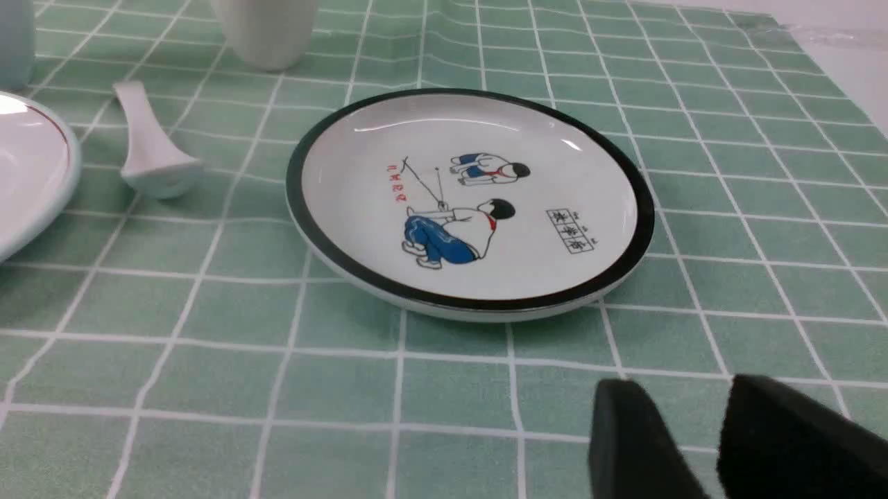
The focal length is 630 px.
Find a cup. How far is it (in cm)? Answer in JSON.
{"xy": [266, 25], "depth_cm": 41.3}
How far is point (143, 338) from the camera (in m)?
0.270
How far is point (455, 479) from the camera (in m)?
0.238
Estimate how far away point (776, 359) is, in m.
0.300
